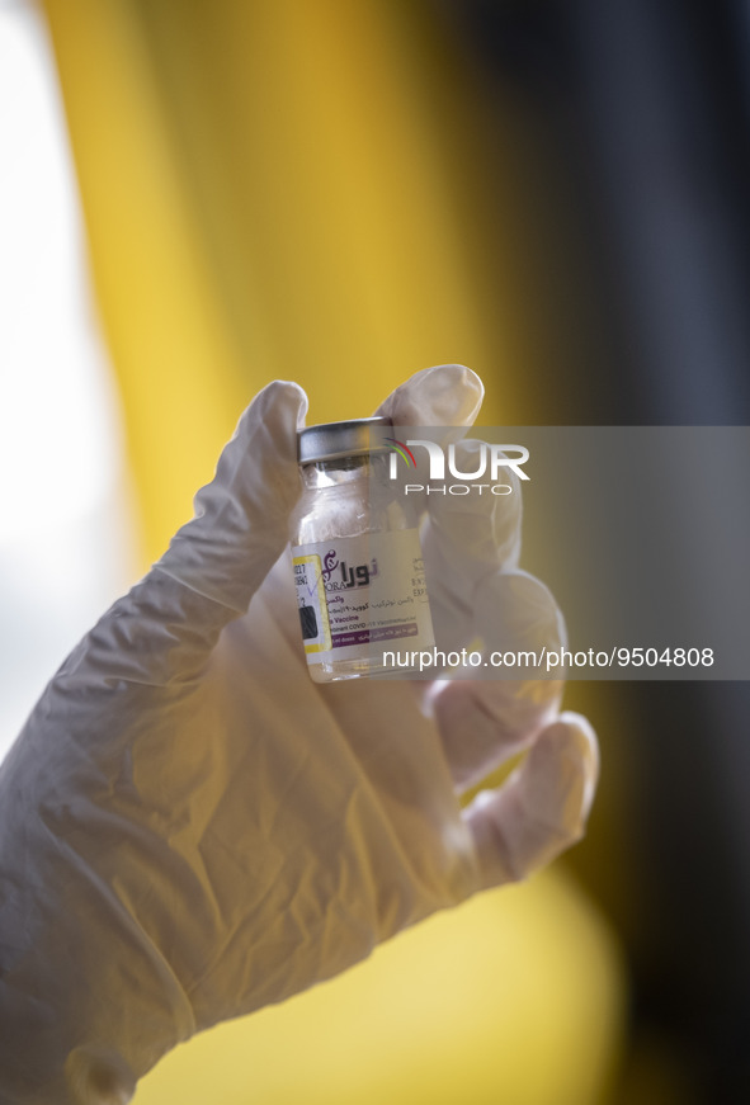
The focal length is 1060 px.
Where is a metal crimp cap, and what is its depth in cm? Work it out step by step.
Pixel: (340, 439)
Opposite edges: (297, 448), (392, 424)
Span in pixels = sqrt((392 - 297)^2 + (448 - 424)^2) = 98 px
True span: about 2.0 cm
Depth = focal length * true span / span in pixels = 1060 * 2.0 / 98 = 21.6 cm
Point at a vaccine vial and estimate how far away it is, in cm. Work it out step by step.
Pixel: (355, 555)
Opposite edges: (343, 423), (366, 674)
Span in pixels = sqrt((366 - 343)^2 + (674 - 423)^2) = 252 px
True span: about 5.0 cm
Depth = focal length * true span / span in pixels = 1060 * 5.0 / 252 = 21.0 cm
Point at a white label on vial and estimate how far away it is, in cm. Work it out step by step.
Pixel: (362, 595)
Opposite edges: (300, 610), (424, 579)
Span in pixels = sqrt((424 - 300)^2 + (610 - 579)^2) = 128 px
True span: about 2.5 cm
Depth = focal length * true span / span in pixels = 1060 * 2.5 / 128 = 20.7 cm
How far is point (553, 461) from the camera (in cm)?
29.8
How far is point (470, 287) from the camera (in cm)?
31.6
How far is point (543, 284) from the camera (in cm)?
29.8
